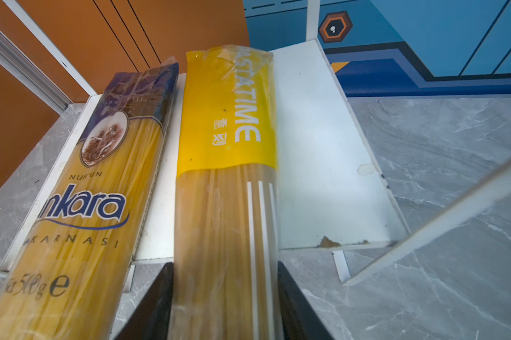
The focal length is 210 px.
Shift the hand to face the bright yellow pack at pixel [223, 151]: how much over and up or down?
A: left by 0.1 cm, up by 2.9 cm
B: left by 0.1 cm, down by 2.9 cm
A: left by 0.1 cm, up by 2.9 cm
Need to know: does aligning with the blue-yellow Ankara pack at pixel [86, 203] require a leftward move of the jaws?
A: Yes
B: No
A: Yes
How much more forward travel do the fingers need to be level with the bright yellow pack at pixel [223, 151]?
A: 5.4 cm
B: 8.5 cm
A: 5.4 cm
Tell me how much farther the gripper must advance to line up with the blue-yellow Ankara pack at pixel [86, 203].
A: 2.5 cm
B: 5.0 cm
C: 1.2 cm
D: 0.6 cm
B: 5.0 cm
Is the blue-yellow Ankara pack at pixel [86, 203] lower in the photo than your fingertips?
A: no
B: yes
A: no
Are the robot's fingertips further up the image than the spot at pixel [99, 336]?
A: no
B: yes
B: yes
